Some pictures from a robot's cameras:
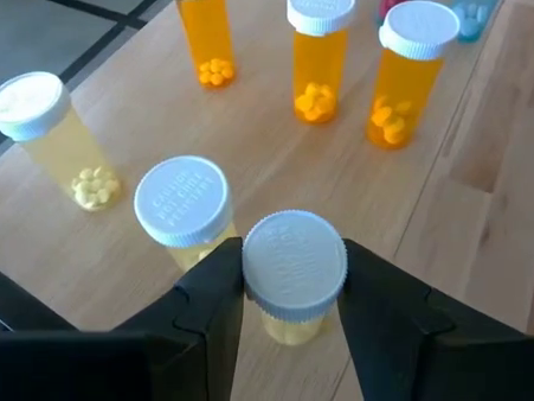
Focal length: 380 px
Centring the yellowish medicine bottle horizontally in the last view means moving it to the right.
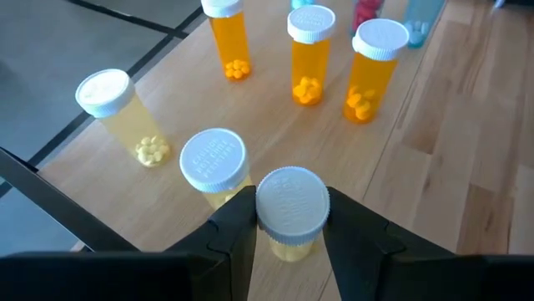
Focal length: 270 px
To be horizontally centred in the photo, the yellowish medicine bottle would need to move right.
